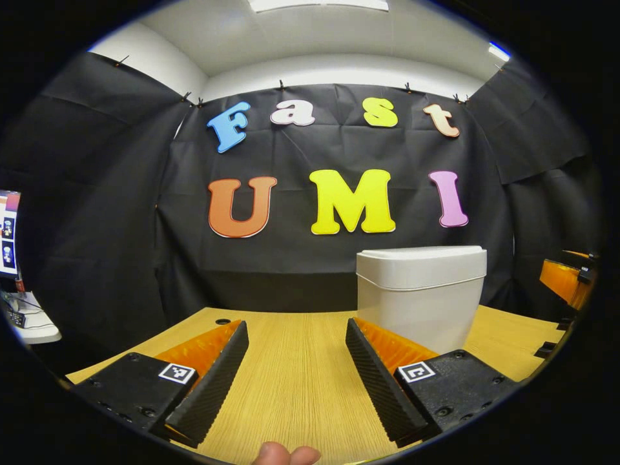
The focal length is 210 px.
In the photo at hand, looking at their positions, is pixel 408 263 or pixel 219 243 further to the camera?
pixel 219 243

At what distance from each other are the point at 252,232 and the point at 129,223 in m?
0.534

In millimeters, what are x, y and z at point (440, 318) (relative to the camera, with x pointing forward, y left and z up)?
(235, -195, -141)

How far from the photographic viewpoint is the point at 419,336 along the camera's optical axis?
0.780ft

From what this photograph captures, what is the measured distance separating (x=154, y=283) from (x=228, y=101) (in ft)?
3.685

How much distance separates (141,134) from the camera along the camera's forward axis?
592 mm

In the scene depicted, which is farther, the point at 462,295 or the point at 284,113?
the point at 284,113

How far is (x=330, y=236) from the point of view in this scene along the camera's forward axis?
782 millimetres

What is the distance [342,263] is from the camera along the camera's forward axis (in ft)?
2.508

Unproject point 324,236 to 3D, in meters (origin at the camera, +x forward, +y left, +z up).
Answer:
(0.783, -0.056, -0.018)

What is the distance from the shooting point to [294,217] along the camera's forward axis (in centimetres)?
79.8

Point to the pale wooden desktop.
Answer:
(303, 380)

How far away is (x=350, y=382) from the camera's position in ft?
0.964

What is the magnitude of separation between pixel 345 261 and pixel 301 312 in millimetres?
288

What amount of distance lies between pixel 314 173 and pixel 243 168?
313 mm

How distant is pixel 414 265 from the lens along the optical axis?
23.1 centimetres

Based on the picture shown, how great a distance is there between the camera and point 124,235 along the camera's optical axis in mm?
566
